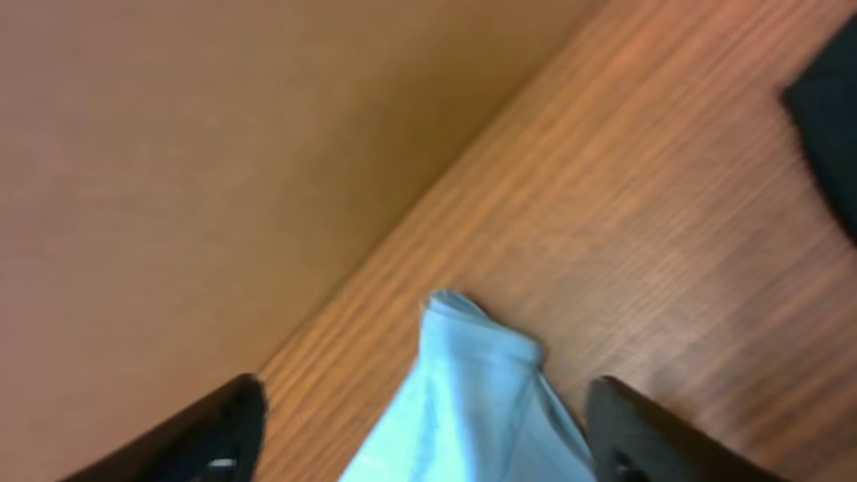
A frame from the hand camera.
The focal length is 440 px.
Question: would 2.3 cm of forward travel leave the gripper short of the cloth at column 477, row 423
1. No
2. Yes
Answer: 2

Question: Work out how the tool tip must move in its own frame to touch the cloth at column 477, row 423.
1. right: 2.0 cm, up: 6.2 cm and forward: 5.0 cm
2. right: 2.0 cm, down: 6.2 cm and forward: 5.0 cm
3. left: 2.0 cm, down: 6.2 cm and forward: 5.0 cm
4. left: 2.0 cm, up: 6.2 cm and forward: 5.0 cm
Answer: 2

